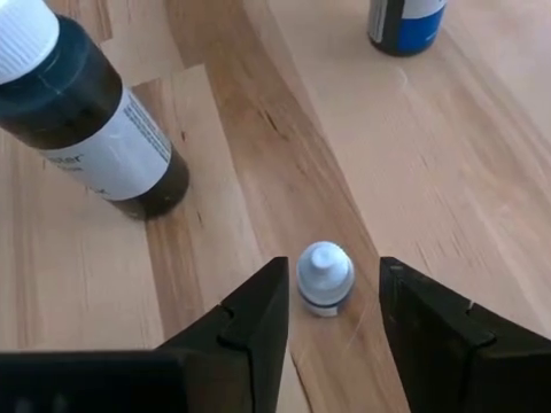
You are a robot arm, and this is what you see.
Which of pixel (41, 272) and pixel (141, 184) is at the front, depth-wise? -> Pixel (141, 184)
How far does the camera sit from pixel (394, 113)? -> 16.8cm
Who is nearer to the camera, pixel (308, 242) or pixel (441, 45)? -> Pixel (308, 242)
